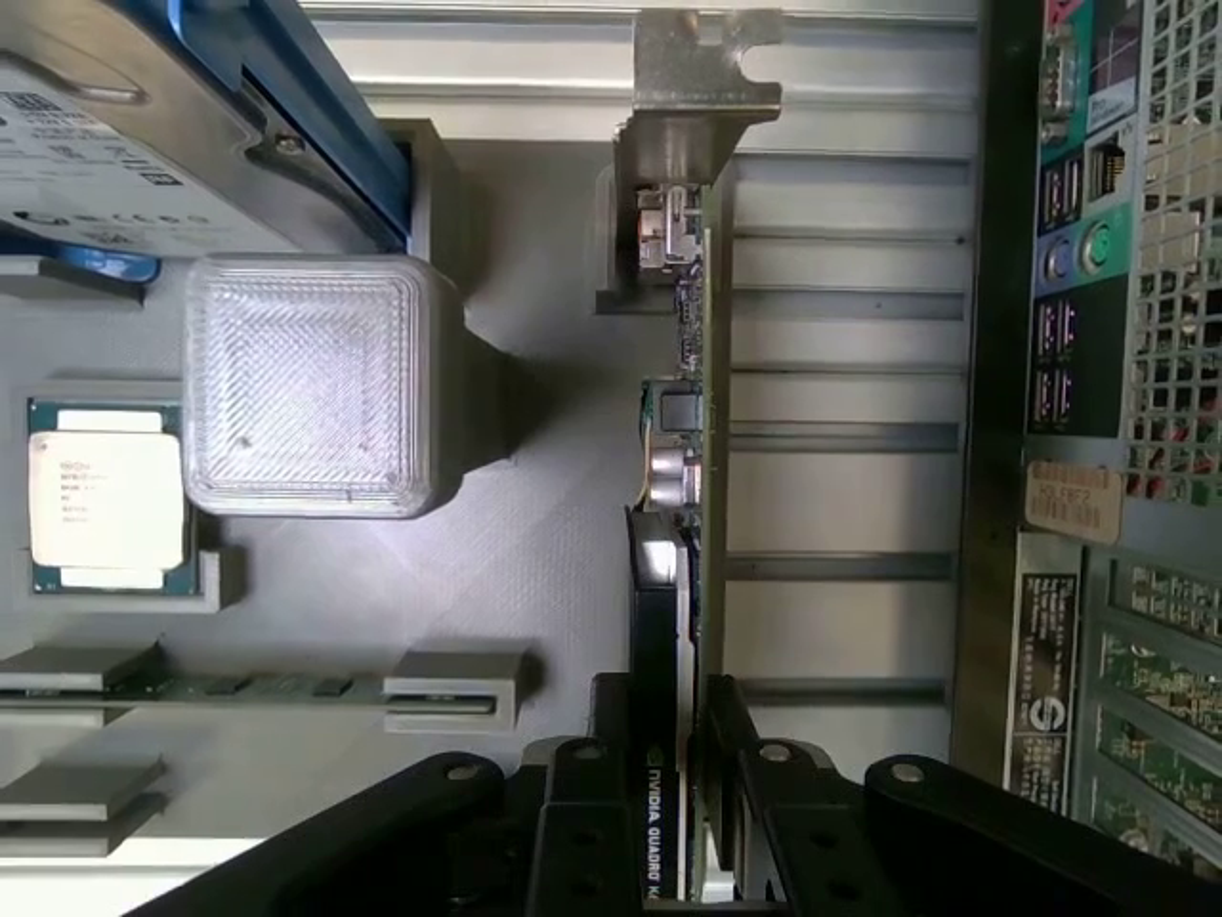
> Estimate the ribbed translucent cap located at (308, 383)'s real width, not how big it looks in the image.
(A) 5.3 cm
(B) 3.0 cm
B
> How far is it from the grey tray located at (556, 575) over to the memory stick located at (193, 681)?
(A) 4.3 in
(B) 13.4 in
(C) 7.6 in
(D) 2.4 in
A
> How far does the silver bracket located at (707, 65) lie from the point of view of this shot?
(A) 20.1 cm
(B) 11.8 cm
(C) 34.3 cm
B
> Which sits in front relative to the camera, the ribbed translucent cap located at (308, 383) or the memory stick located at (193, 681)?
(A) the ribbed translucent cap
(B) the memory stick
A
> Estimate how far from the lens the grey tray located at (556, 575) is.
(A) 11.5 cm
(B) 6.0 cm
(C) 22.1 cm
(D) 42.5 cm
C
